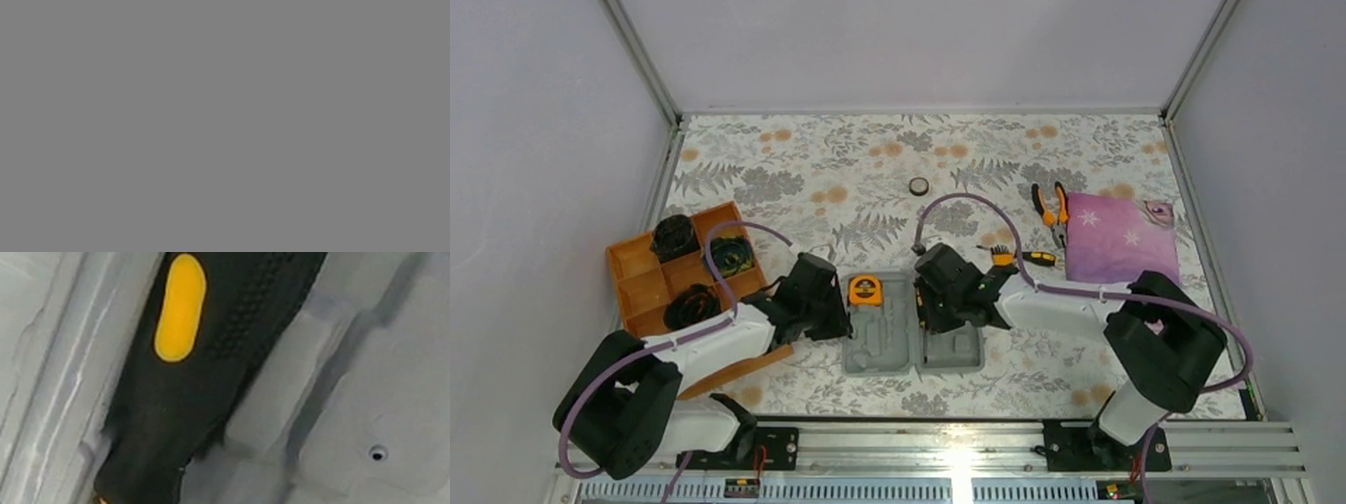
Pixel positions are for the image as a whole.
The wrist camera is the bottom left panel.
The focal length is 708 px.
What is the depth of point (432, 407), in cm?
13.2
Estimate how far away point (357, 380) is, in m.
0.131
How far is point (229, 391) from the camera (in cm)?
12.6
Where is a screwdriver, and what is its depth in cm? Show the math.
Pixel: (220, 313)
Endpoints: (157, 276), (282, 331)
Span in pixels = sqrt((282 - 157)^2 + (331 - 276)^2) = 137 px
True span: about 2.3 cm
Depth = focal length * true span / span in pixels = 708 * 2.3 / 137 = 11.9 cm
